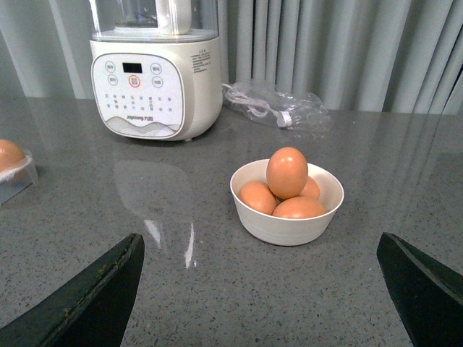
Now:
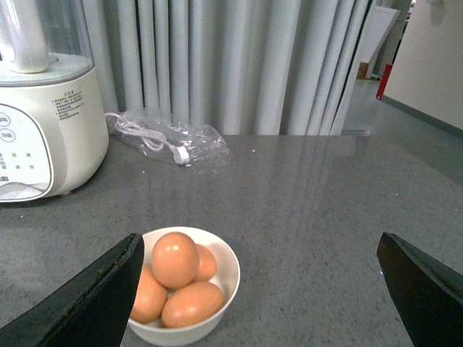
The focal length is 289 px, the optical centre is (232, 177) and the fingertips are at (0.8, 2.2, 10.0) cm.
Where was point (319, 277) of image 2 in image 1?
[423, 223]
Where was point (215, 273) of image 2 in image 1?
[318, 199]
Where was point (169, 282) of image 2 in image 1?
[280, 190]
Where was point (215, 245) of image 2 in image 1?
[320, 176]
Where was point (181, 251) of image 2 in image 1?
[294, 163]
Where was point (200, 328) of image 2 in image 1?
[305, 223]
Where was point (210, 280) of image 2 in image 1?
[314, 199]
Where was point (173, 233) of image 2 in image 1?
[288, 148]
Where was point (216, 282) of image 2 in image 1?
[319, 203]
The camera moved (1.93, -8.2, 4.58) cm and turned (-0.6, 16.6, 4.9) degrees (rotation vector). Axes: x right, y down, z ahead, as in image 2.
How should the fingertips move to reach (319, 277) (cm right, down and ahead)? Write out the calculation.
In image 1: (423, 223)
Lens distortion: small
Corrected for the turn = (423, 223) rotated by (0.6, -16.6, -4.9) degrees = (322, 203)
Shift in y = 203 - 277 = -74 px
Pixels from centre = 203 - 177 = 26 px
Depth = (focal length * move down - pixels from centre * move ahead) / shift = (289 * (-8.2) - 26 * 4.58) / (-74) = (-2369.8 - 119.08) / (-74) = -2488.88 / (-74) = 33.6 cm
Right of the camera ~ 10.2 cm
Down from the camera ~ 11.8 cm
From the fingertips = (right, down, depth) - fingertips = (10.2, 11.8, 33.6) - (0.8, 2.2, 10.0) = (9.4, 9.6, 23.6) cm
If I closed now, would that point be between the fingertips? no
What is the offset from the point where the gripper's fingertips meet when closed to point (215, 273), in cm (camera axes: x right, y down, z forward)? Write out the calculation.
In image 1: (318, 199)
Lens distortion: small
Corrected for the turn = (318, 199) rotated by (0.6, -16.6, -4.9) degrees = (233, 191)
Shift in y = 191 - 273 = -82 px
Pixels from centre = 191 - 177 = 14 px
Depth = (focal length * move down - pixels from centre * move ahead) / shift = (289 * (-8.2) - 14 * 4.58) / (-82) = (-2369.8 - 64.12) / (-82) = -2433.92 / (-82) = 29.7 cm
Right of the camera = (x - centre x) * depth / focal length = (215 - 232) * 29.7 / 289 = -1.7 cm
Down from the camera = (y - centre y) * depth / focal length = (273 - 177) * 29.7 / 289 = 9.9 cm
From the fingertips = (right, down, depth) - fingertips = (-1.7, 9.9, 29.7) - (0.8, 2.2, 10.0) = (-2.5, 7.7, 19.7) cm
If I closed now, would that point be between the fingertips? no
